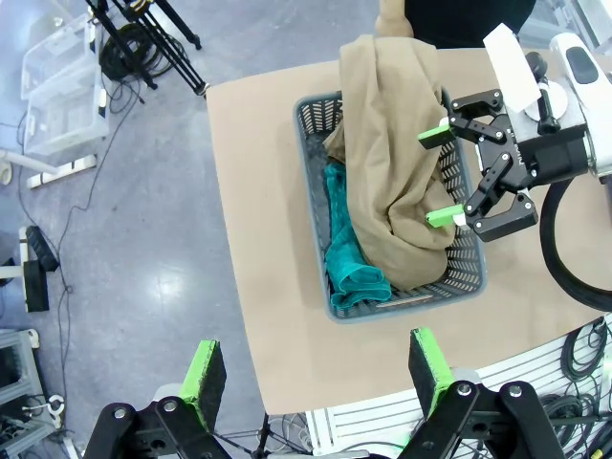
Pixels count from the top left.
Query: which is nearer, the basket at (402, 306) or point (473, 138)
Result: point (473, 138)
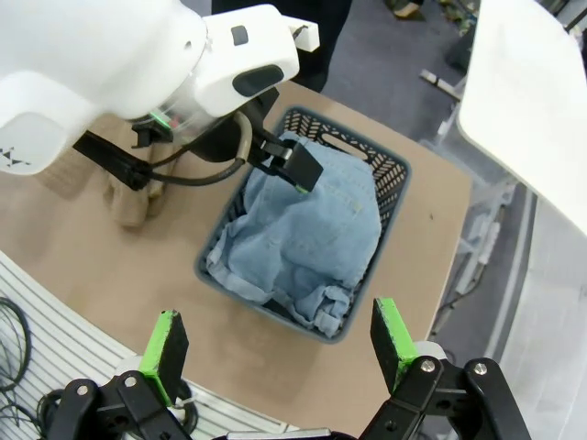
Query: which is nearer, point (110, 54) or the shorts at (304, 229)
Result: point (110, 54)
